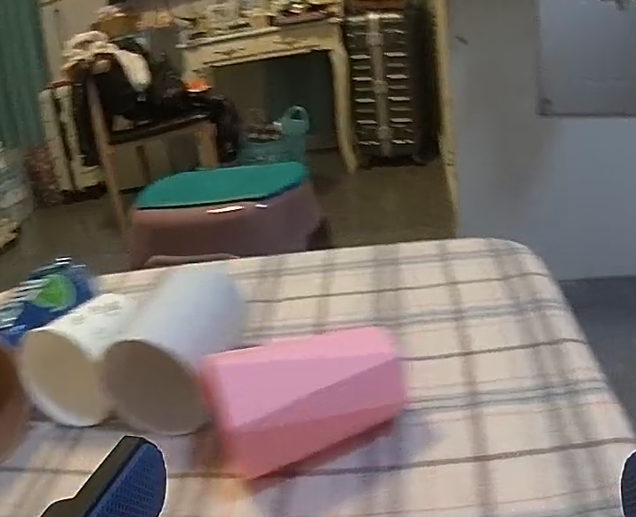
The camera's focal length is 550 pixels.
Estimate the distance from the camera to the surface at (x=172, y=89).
1.89 m
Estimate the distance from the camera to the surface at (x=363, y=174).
2.42 m
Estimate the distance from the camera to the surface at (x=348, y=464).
0.27 m
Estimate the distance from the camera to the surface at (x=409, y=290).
0.42 m
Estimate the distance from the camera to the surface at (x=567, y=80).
1.20 m
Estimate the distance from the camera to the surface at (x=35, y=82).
3.04 m
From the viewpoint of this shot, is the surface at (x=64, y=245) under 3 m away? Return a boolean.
true
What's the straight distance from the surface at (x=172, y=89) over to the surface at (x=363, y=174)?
0.94 m
